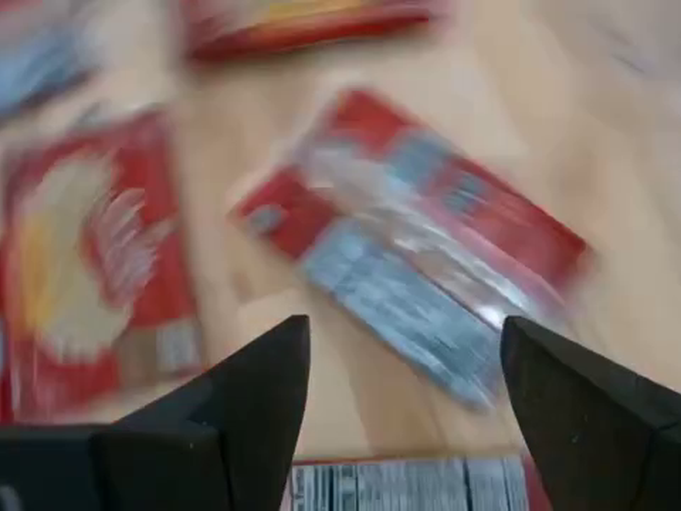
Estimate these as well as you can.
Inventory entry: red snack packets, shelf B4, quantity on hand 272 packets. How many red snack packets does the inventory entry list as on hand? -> The inventory entry lists 272 packets on hand.
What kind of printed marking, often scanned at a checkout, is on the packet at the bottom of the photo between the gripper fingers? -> Barcode
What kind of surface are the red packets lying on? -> They are lying on a light-coloured wooden surface.
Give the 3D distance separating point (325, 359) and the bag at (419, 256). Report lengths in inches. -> approx 2.8 inches
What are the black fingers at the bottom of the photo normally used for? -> They are used for gripping and picking up objects.
